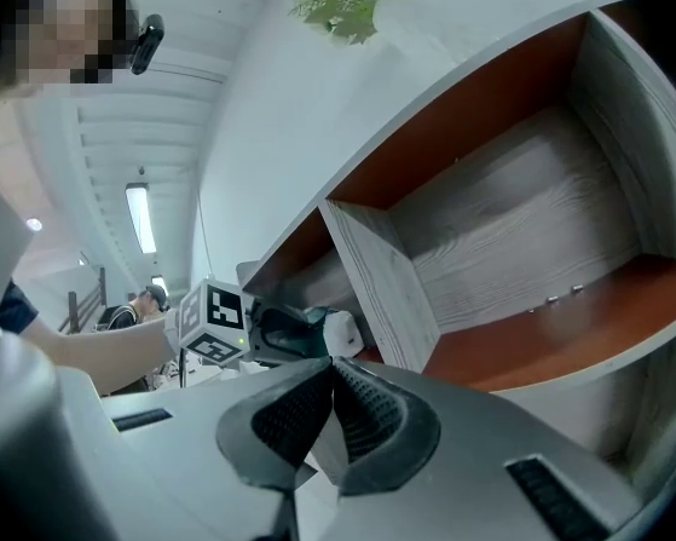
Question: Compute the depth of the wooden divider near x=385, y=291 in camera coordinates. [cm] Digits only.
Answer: 18.0

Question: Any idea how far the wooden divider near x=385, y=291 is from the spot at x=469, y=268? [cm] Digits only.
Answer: 12.6

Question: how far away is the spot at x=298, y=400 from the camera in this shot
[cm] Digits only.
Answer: 7.3

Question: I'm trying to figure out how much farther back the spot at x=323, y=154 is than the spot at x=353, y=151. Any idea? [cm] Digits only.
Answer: 4.5

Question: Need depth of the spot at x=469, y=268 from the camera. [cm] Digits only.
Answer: 20.4

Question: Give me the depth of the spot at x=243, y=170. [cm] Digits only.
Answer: 60.2

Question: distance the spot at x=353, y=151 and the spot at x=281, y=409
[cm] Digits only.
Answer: 35.3

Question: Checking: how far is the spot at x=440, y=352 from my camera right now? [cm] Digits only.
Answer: 19.1

